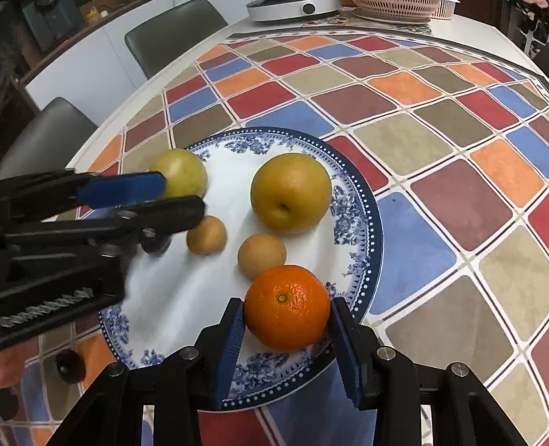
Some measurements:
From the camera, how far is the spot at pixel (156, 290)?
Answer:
16.7 cm
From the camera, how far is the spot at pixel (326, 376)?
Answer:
11.8 cm
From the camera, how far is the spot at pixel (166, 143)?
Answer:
27.7 cm
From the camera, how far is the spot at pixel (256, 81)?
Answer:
31.2 cm
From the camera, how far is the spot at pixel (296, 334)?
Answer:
10.1 cm
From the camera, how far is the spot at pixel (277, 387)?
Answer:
10.8 cm
